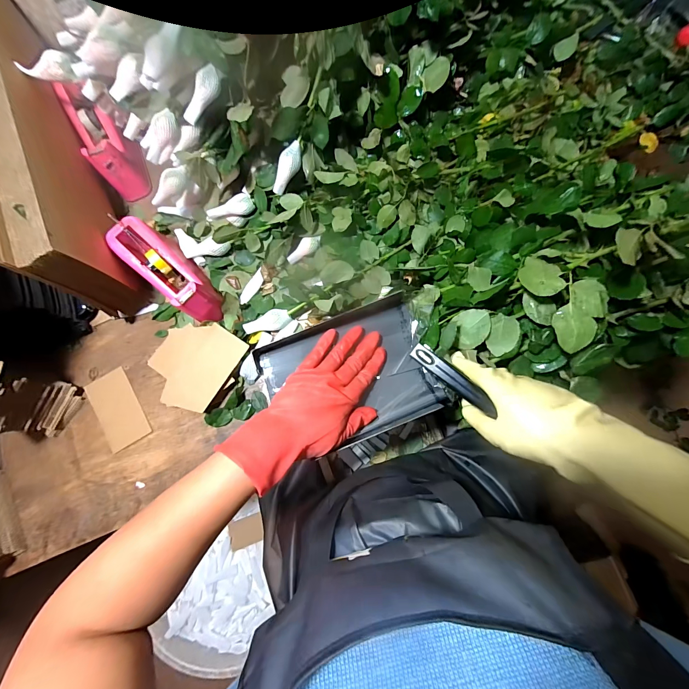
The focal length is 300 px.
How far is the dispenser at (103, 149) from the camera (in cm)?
55.8
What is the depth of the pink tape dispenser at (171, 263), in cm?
51.8
